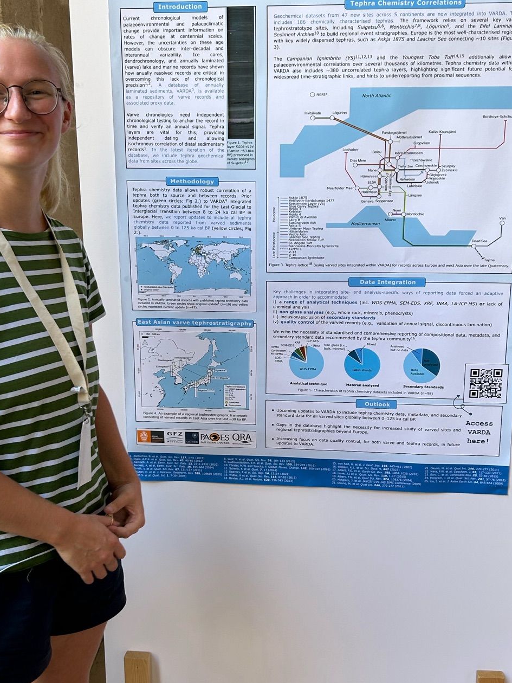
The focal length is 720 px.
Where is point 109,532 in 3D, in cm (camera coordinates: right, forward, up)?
(-26, 127, -34)

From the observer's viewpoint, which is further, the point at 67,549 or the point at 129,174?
the point at 129,174

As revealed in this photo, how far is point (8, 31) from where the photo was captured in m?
1.24

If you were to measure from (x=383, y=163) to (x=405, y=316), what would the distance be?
351 millimetres

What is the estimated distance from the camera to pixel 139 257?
5.61 ft

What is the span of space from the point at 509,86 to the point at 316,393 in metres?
0.80

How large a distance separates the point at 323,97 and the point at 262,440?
0.81 meters

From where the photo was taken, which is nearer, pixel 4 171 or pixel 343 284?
pixel 4 171

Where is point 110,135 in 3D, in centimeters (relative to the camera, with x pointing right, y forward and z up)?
(-34, 166, 48)

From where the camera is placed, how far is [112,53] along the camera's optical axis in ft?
5.27

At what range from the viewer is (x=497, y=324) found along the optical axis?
5.46ft

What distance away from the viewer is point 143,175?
167 cm

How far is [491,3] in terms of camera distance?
151 centimetres

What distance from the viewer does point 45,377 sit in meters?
1.21

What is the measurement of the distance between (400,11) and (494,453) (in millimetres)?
1022

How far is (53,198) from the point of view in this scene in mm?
1420

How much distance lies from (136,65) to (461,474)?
1218 mm

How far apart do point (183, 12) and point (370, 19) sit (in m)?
0.41

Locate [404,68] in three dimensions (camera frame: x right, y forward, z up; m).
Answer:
(0.32, 1.55, 0.59)

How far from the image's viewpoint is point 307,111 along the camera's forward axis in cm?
159

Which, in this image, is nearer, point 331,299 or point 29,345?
point 29,345
